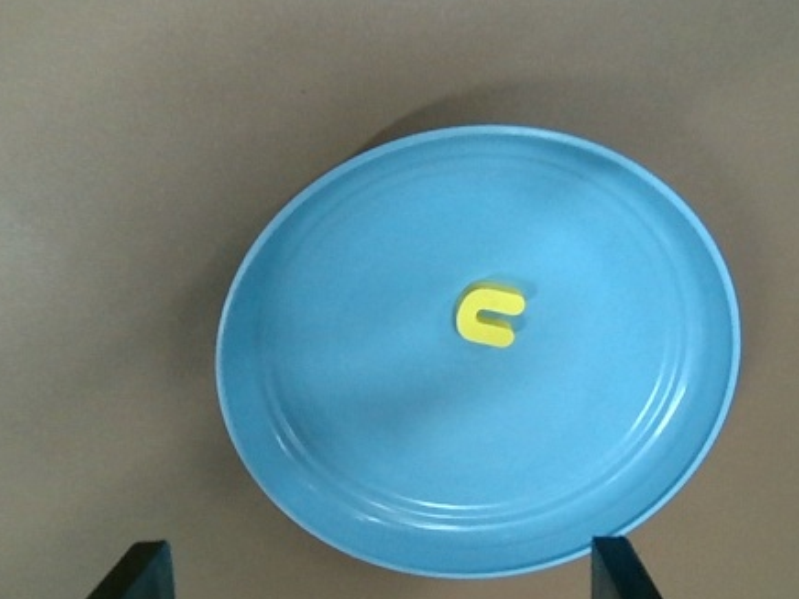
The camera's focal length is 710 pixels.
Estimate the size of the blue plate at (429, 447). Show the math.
Physical size ≈ 19.4 cm
Opposite edges: (217, 351), (739, 351)
Size in the image = 739 - 217 = 522 px
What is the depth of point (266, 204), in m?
0.263
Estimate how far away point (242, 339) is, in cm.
26.7
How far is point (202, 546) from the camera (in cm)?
33.0
